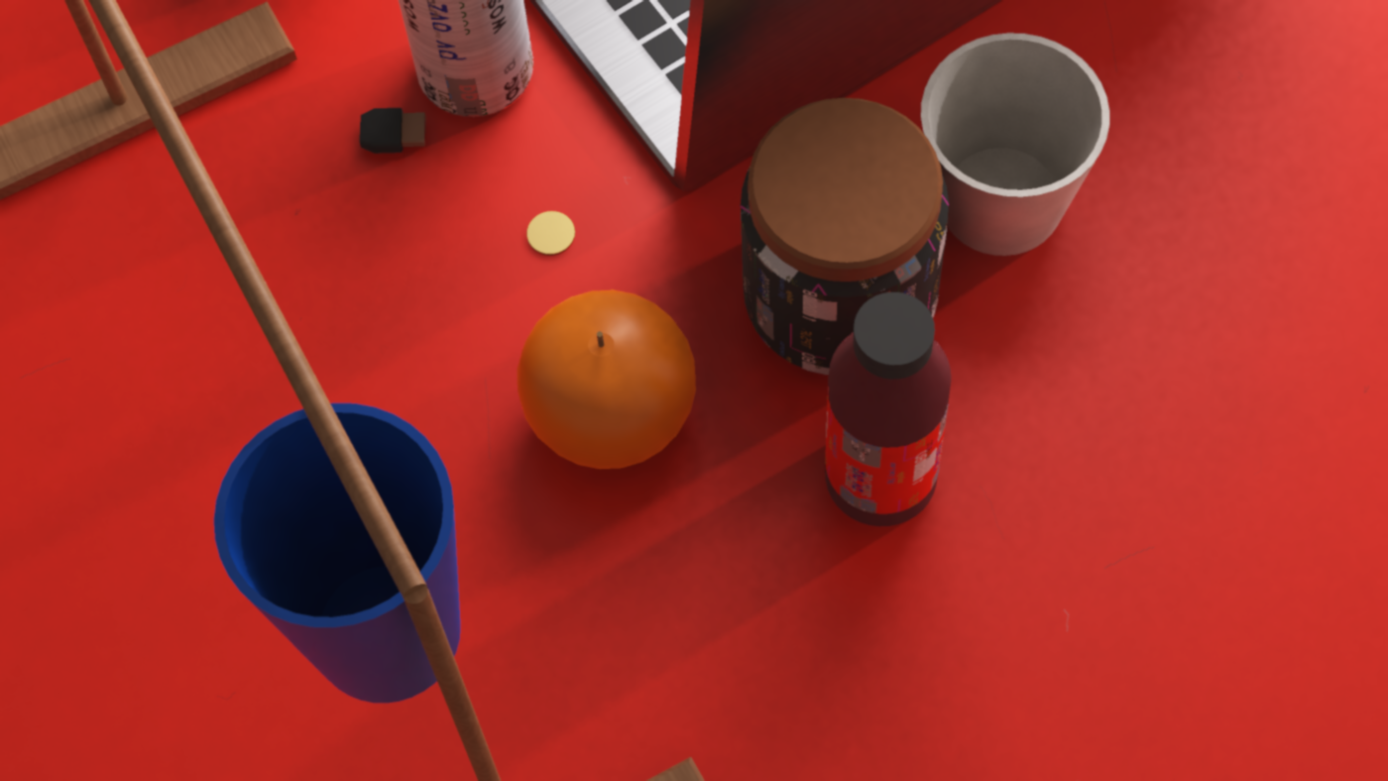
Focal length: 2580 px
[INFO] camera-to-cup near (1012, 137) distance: 114.1 centimetres
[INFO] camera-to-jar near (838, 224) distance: 102.4 centimetres
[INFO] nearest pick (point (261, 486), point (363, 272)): Point (261, 486)
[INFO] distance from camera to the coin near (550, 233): 114.1 centimetres
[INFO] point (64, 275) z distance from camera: 114.2 centimetres
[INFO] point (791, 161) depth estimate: 103.7 centimetres
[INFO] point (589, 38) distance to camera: 116.9 centimetres
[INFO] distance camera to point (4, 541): 109.2 centimetres
